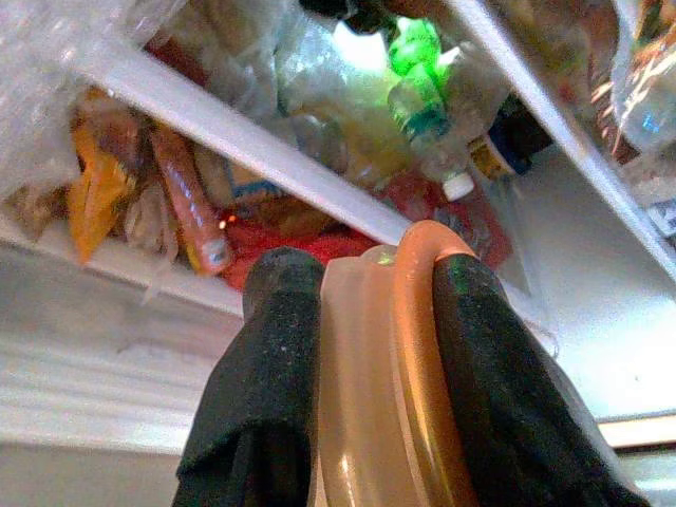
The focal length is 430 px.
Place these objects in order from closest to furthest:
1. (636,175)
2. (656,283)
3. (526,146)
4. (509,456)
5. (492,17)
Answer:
(509,456)
(492,17)
(636,175)
(656,283)
(526,146)

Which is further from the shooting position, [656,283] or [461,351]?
[656,283]

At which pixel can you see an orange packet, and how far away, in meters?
(100,185), 0.342 meters

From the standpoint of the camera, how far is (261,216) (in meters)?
0.463

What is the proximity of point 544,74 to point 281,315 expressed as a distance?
227mm

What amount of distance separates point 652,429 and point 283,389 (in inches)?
21.40

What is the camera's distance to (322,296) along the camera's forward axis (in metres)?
0.086

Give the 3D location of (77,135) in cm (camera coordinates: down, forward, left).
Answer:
(-8.7, 31.7, 19.6)

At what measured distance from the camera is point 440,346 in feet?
0.242

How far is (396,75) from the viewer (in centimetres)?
56.2

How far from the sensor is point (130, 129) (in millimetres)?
343

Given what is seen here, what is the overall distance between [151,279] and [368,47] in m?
0.389

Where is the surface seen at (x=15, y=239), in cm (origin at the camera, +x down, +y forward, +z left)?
(-1.1, 36.4, 28.0)

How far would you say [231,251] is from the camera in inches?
17.44

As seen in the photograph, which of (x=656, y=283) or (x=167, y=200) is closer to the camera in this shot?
(x=167, y=200)

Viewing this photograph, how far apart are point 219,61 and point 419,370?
0.491m

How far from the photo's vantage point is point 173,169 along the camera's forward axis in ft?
1.244

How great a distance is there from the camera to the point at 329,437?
0.232 feet
